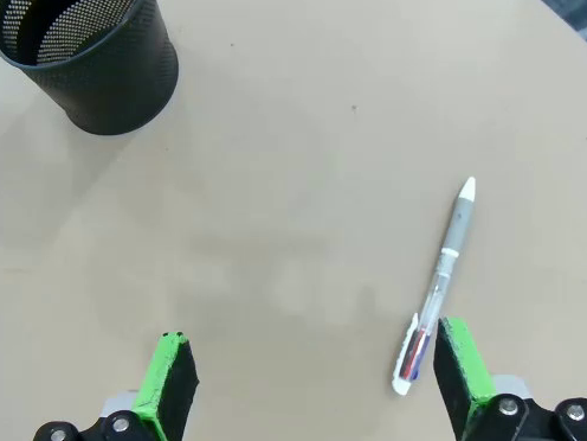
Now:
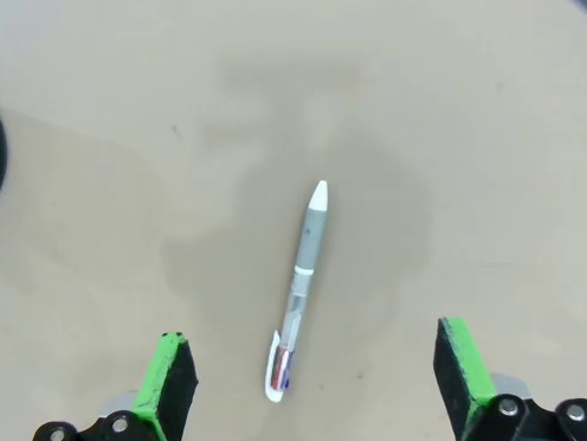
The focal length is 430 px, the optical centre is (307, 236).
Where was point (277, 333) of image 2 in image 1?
[416, 316]
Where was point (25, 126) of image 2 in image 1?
[206, 66]
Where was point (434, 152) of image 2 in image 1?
[548, 175]
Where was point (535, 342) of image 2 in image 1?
out of view
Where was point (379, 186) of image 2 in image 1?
[510, 193]
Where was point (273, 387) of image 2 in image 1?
[403, 377]
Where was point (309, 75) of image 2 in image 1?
[463, 95]
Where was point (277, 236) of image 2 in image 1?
[430, 218]
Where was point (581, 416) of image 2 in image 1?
on the gripper
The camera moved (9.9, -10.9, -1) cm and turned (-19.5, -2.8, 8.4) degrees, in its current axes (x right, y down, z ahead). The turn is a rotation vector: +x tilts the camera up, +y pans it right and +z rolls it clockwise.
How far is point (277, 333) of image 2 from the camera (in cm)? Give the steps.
In image 1: (416, 316)
Lens distortion: small
With the camera's turn undone = (416, 316) rotated by (19.5, 2.8, -8.4) degrees = (439, 150)
Disparity in y = 150 - 333 = -183 px
Pixels from centre = 150 - 236 = -86 px
Depth = (focal length * move down - pixels from centre * move ahead) / disparity = (430 * (-10.9) - (-86) * (-1)) / (-183) = (-4687 - 86) / (-183) = -4773 / (-183) = 26.1 cm
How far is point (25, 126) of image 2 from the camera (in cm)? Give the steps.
In image 1: (206, 66)
Lens distortion: too large to triangulate
Estimated depth: about 21.8 cm
